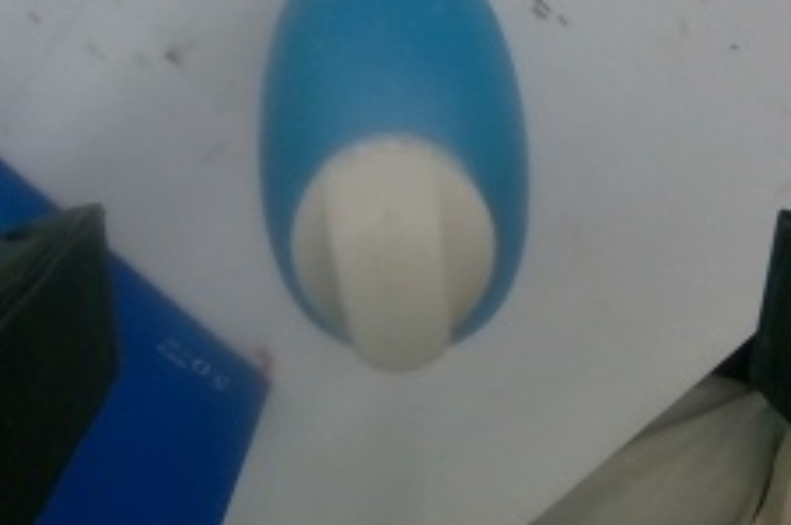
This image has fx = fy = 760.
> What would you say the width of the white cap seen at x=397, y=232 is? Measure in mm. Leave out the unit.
31
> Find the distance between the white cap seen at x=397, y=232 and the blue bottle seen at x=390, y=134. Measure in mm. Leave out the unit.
20
